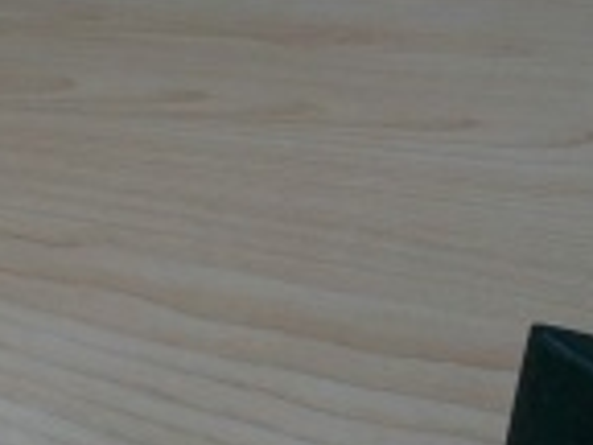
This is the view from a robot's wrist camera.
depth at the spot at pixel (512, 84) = 31.6cm
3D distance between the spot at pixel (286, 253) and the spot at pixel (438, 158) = 6.4cm
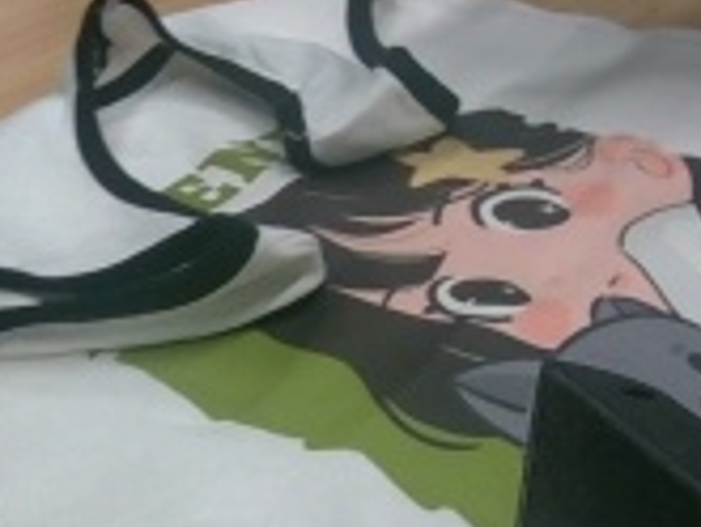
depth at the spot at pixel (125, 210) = 27.7cm
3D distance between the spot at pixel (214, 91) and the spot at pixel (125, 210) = 8.7cm
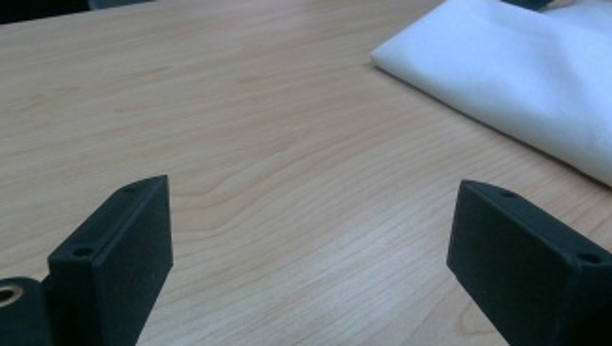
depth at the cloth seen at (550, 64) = 25.0cm
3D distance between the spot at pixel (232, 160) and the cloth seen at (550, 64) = 19.4cm
